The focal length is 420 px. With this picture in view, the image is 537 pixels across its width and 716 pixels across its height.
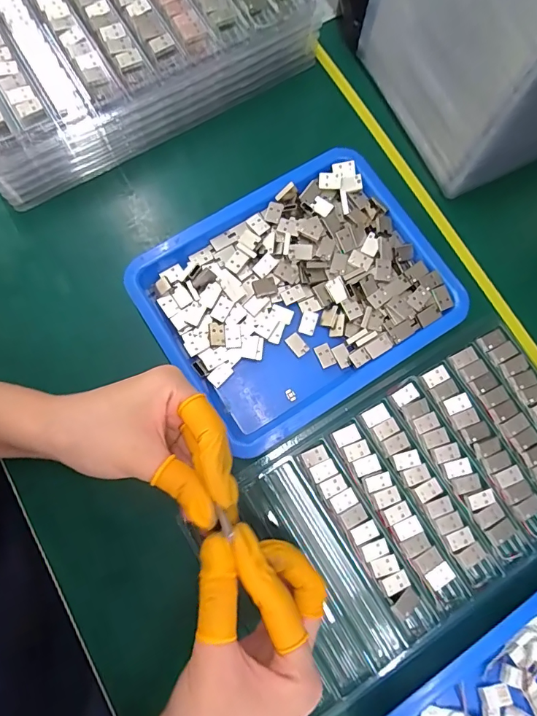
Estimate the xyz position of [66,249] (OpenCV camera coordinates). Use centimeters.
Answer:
(-16.2, -8.7, 34.2)

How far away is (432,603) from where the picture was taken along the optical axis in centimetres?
29.5

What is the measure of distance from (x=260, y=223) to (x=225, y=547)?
23.4 centimetres

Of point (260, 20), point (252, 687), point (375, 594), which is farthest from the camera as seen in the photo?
point (260, 20)

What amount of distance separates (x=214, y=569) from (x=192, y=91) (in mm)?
349

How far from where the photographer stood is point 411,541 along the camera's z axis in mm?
300

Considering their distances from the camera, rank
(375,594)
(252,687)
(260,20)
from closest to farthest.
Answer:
1. (252,687)
2. (375,594)
3. (260,20)

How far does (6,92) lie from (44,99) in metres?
0.029

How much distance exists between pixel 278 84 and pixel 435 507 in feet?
1.249

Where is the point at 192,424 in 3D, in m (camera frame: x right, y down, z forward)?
(-0.042, 0.037, 0.236)

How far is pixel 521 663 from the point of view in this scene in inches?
11.18

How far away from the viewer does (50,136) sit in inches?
12.49

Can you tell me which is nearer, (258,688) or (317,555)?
(258,688)

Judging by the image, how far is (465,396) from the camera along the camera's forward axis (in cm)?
32.3

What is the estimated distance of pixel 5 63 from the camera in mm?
321

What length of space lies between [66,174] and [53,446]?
0.233m

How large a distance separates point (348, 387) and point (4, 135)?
31.2cm

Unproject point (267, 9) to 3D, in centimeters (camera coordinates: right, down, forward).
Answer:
(-0.1, -28.4, 34.6)

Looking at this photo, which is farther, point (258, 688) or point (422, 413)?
point (422, 413)

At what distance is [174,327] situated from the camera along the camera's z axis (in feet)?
1.077

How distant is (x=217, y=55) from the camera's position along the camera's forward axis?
33.8cm

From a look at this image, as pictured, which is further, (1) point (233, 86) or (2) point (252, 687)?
(1) point (233, 86)

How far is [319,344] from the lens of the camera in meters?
0.330
